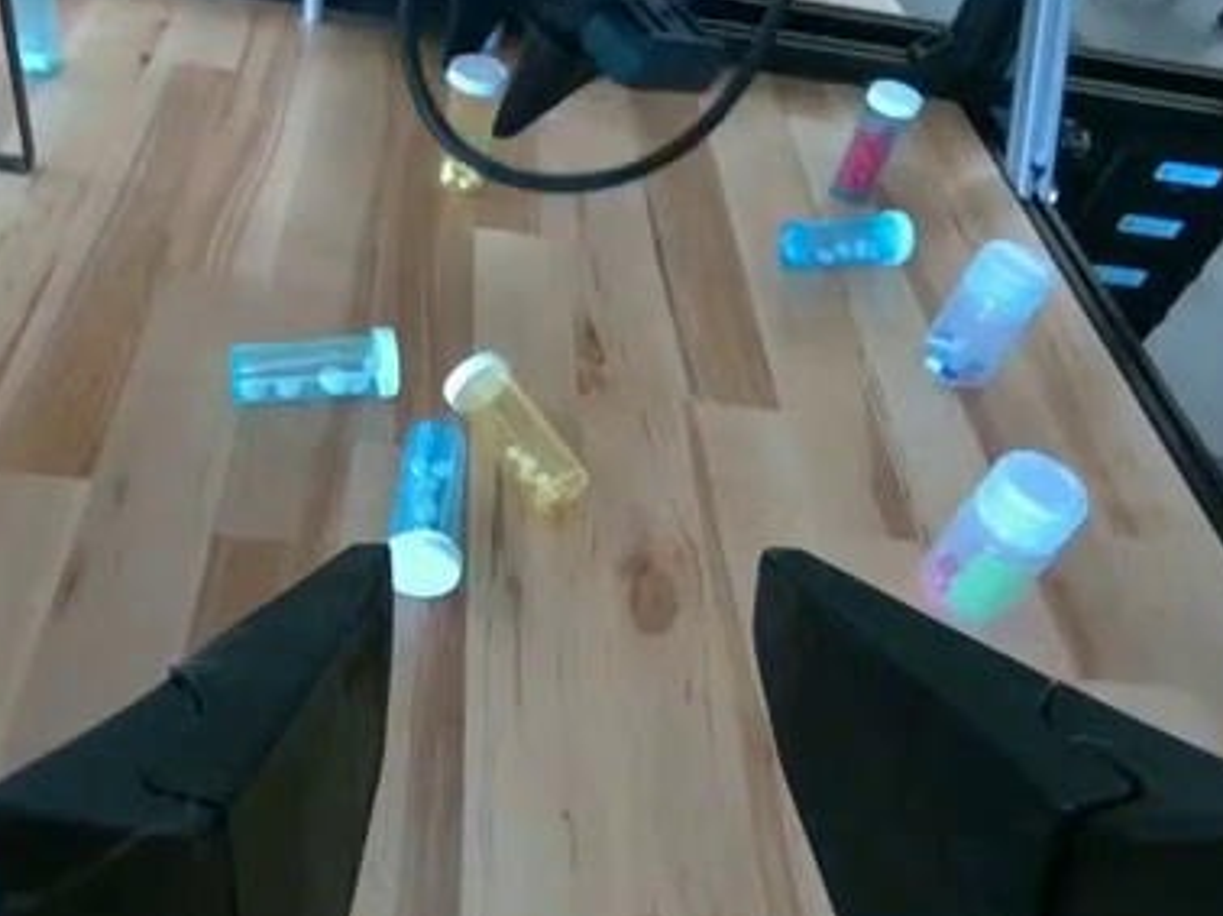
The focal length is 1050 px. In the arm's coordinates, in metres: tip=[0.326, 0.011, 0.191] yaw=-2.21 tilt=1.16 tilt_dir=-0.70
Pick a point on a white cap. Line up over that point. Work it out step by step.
White cap: at (422, 551)
Where the gripper would land: below the image
Gap right in the image ≈ -0.009 m
Gap up in the image ≈ 0.149 m
Image right, in the arm's axes = (cos(yaw), sin(yaw)) = (cos(-2.21), sin(-2.21)) = (-0.597, -0.803)
Image up, in the arm's axes = (-sin(yaw), cos(yaw)) = (0.803, -0.597)
Move = gap right × image right + gap up × image up = -0.009 × (-0.597, -0.803) + 0.149 × (0.803, -0.597) = (0.125, -0.082) m
Goal = tip + move = (0.326, 0.011) + (0.125, -0.082) = (0.451, -0.071) m
Length of the move = √(0.125² + (-0.082)²) = 0.149 m
Lined up before moving (within 0.02 m)? 0.149 ≥ 0.02, so no
